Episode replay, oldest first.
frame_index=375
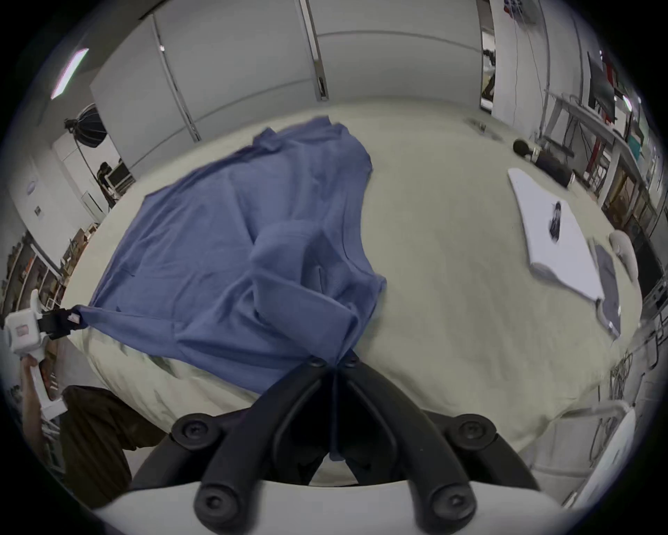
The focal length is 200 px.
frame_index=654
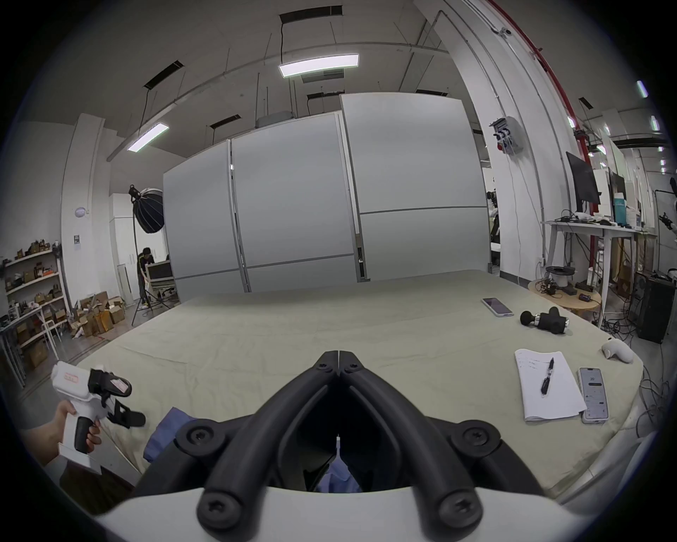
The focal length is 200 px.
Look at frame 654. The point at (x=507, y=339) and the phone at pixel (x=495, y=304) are 236 mm apart.
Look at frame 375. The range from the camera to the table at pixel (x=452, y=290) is 157 mm.
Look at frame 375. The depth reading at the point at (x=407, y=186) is 242 mm.
